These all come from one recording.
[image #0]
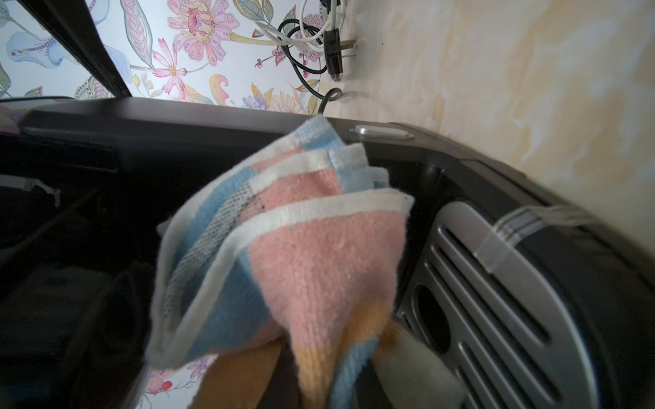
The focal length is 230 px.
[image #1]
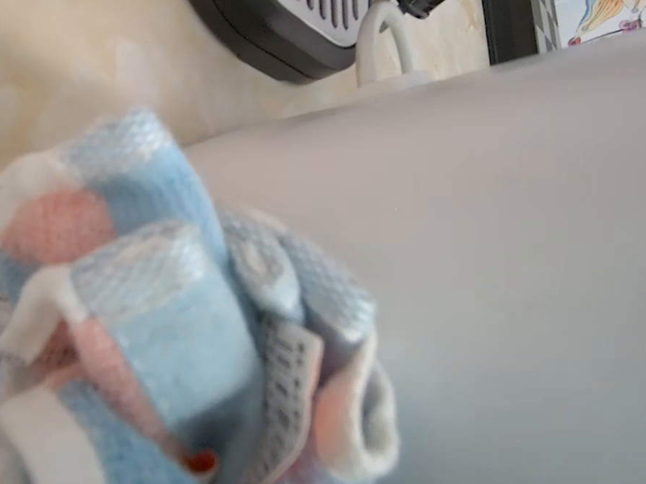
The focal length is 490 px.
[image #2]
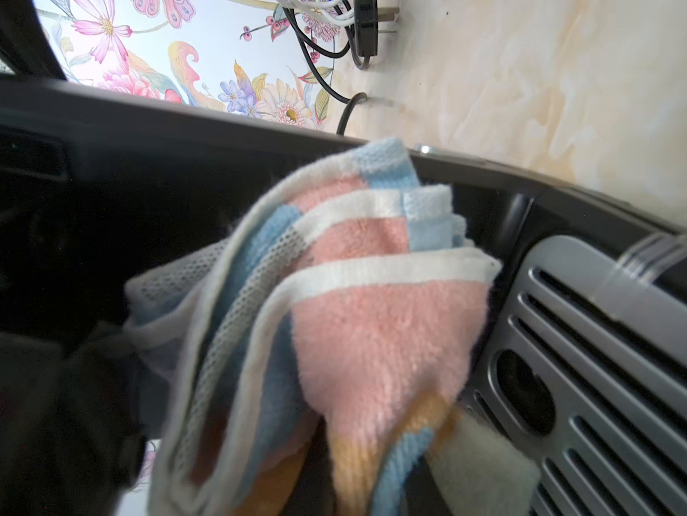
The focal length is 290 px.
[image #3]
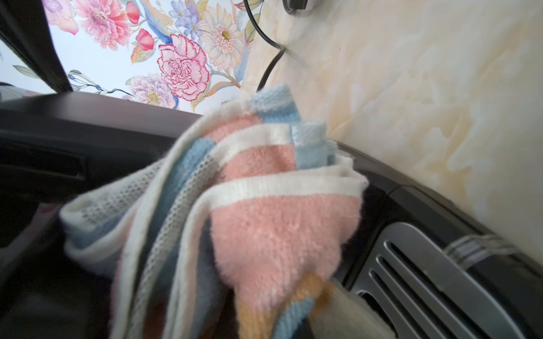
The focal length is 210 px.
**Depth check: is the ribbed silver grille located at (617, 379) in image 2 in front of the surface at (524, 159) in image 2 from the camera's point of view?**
yep

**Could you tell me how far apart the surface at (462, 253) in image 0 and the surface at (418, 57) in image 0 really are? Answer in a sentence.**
The surface at (462, 253) in image 0 and the surface at (418, 57) in image 0 are 13.5 centimeters apart.

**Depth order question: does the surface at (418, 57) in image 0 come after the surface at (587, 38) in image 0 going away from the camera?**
yep

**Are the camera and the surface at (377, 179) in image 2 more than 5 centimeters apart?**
yep

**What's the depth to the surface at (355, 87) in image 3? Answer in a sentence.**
In camera coordinates, the surface at (355, 87) in image 3 has a depth of 17.4 centimeters.

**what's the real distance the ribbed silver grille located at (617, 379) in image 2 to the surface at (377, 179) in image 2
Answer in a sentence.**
Measured point to point, the ribbed silver grille located at (617, 379) in image 2 and the surface at (377, 179) in image 2 are 7.5 centimeters apart.

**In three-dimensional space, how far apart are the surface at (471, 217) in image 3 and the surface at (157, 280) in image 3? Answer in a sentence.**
Between the surface at (471, 217) in image 3 and the surface at (157, 280) in image 3, the distance is 13.0 centimeters.

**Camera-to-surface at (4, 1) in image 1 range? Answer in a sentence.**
Judging by eye, the surface at (4, 1) in image 1 is 10.0 centimeters from the camera.

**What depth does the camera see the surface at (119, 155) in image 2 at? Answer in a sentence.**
In camera coordinates, the surface at (119, 155) in image 2 has a depth of 7.9 centimeters.

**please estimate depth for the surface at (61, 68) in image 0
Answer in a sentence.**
The estimated depth of the surface at (61, 68) in image 0 from the camera is 50.5 centimeters.

